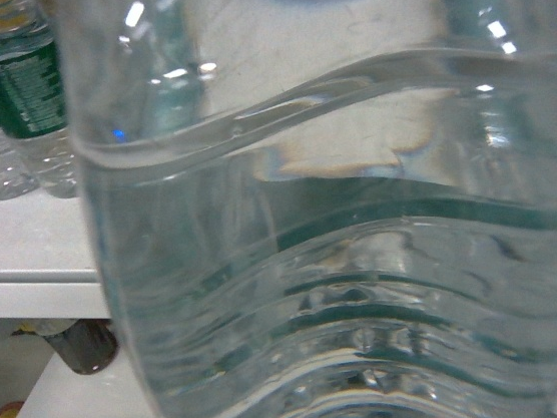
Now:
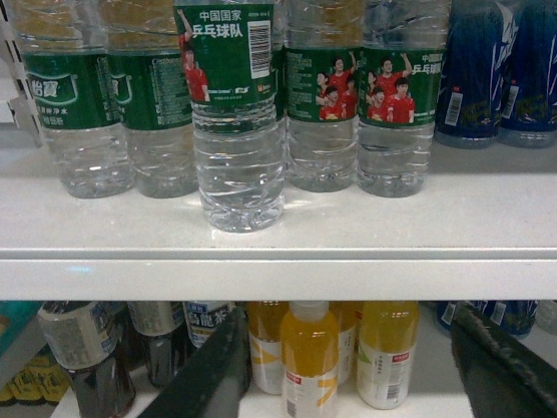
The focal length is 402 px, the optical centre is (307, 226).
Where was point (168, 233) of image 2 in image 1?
[53, 245]
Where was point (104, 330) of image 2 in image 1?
hidden
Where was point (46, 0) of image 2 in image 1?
out of view
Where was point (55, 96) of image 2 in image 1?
out of view
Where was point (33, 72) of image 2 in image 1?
out of view
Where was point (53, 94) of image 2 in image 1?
out of view
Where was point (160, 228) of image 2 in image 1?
[48, 238]
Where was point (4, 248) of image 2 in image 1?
out of view
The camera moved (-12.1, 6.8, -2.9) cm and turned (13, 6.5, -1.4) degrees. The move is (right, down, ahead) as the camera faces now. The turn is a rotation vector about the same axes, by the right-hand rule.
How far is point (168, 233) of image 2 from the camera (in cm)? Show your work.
Match in image 1: (53, 245)
Lens distortion: small
Without the rotation = (53, 245) rotated by (-13, -6.5, 1.4) degrees = (-29, 337)
Disparity in x = -29 − 168 = -197 px
Pixels from centre = -29 − 307 = -336 px
Depth = (focal length × move right − pixels from centre × move ahead) / disparity = (402 × (-12.1) − (-336) × (-2.9)) / (-197) = (-4864.2 − 974.4) / (-197) = -5838.6 / (-197) = 29.6 cm
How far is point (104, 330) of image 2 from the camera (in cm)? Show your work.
Match in image 1: hidden, so can't triangulate
Estimated depth ≈ 43.2 cm
